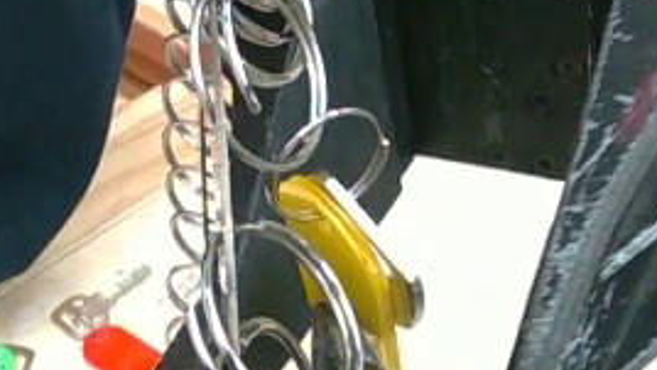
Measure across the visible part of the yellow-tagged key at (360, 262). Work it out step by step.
Actual size: about 2.7 cm
Edge pixels: (300, 174), (405, 328)
Apparent size = sqrt((405 - 300)^2 + (328 - 174)^2) = 186 px
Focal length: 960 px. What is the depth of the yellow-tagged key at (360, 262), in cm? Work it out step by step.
Depth = focal length * actual size / apparent size = 960 * 2.7 / 186 = 13.9 cm
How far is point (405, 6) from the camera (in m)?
0.185
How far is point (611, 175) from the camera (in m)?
0.126
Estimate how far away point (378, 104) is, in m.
0.185
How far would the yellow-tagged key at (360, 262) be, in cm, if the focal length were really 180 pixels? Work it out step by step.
Depth = focal length * actual size / apparent size = 180 * 2.7 / 186 = 2.6 cm
